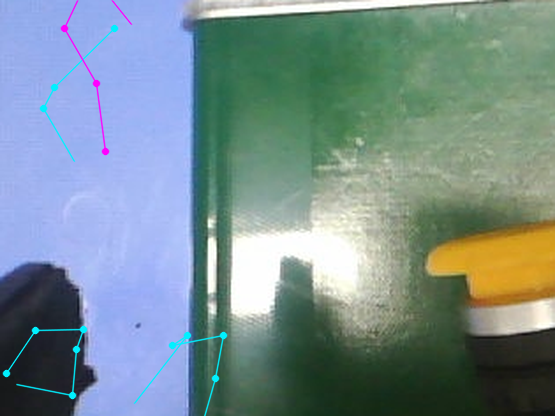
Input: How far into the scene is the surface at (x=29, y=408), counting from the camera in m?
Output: 0.10 m
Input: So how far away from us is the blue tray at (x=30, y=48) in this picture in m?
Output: 0.29 m
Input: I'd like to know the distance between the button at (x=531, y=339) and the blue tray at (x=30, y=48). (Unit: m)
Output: 0.20 m
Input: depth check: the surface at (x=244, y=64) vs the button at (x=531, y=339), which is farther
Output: the surface at (x=244, y=64)
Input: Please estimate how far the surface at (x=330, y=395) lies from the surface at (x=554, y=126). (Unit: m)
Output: 0.08 m
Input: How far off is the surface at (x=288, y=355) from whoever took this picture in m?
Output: 0.20 m
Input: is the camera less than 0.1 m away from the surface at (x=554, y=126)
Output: no
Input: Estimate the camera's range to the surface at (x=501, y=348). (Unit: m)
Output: 0.18 m
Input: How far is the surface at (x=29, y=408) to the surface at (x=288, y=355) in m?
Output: 0.11 m
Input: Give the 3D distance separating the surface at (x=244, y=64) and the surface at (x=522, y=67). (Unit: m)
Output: 0.07 m
